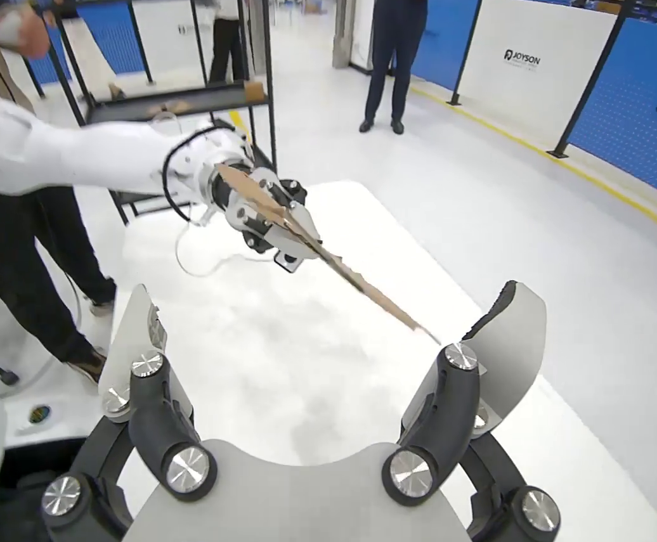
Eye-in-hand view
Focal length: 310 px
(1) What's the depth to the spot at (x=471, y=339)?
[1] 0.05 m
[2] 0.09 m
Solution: 2
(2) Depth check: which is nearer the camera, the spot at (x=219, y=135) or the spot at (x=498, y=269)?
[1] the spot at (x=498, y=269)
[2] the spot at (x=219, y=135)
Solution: 2
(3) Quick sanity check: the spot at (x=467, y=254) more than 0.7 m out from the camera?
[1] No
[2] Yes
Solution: 2
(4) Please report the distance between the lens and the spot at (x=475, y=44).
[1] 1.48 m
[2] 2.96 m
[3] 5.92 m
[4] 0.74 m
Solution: 2
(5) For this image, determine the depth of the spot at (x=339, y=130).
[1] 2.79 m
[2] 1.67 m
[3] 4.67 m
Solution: 1
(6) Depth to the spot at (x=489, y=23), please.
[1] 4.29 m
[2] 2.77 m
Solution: 2
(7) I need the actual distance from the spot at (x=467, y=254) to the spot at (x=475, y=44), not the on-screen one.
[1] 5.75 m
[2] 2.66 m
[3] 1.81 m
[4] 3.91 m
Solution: 2
